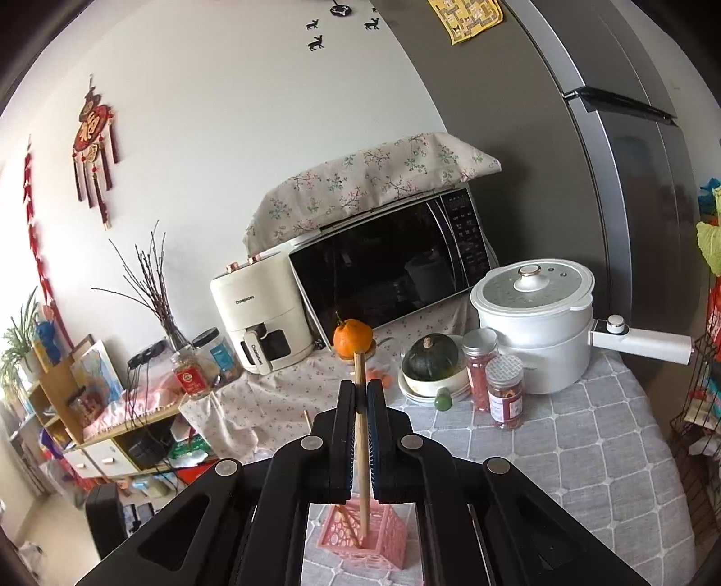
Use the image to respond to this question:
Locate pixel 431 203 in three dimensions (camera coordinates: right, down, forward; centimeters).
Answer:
(15.3, -25.3, 57.0)

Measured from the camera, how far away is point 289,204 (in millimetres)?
518

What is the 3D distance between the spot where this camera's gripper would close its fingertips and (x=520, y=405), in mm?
343

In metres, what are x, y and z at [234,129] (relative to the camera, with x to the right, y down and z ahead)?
(-0.443, -0.649, 0.723)

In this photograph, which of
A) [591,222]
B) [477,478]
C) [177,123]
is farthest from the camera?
[177,123]

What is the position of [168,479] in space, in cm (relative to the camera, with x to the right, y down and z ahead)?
(-81.1, 67.8, 80.0)

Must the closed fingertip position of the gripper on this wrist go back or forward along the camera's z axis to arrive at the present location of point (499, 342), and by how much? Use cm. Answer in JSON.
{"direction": "forward", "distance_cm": 27.7}

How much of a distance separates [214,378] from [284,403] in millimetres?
227

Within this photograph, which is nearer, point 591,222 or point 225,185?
point 591,222

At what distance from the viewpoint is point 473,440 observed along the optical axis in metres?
0.396

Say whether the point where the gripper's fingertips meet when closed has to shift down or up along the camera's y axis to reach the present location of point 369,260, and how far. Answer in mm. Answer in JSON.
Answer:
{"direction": "up", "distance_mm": 161}

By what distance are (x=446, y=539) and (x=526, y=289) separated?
450 mm

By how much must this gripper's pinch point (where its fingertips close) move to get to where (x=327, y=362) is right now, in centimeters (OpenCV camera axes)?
(-9.2, 8.0, 58.4)

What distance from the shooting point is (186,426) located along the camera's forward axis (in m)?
0.803

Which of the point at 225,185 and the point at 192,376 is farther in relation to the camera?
the point at 225,185

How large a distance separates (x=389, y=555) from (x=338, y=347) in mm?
382

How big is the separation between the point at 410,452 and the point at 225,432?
82.9 centimetres

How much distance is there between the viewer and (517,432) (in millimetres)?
368

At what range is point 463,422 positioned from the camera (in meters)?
0.440

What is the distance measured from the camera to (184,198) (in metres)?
0.766

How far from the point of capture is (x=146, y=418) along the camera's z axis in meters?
0.706

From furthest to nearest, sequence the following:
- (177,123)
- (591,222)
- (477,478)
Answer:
(177,123) > (591,222) > (477,478)

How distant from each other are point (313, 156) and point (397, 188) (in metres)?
0.431

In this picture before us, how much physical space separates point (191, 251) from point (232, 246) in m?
0.166

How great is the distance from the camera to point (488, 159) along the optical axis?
494mm

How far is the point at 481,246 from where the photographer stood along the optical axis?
615 mm
